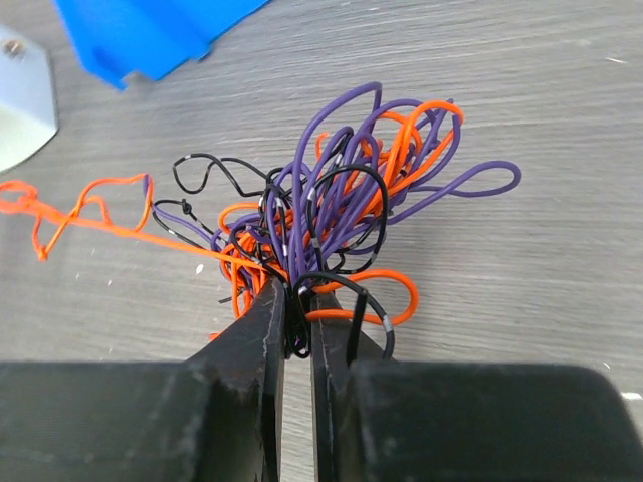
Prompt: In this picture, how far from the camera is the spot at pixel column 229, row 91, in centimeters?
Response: about 31 cm

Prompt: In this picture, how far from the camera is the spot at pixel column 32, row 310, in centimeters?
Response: about 34 cm

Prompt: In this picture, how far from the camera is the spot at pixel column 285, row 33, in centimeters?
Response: about 31 cm

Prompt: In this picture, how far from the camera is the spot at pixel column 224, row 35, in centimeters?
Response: about 33 cm

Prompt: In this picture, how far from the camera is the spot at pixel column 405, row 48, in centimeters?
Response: about 27 cm

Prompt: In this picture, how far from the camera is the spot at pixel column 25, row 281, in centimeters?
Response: about 35 cm

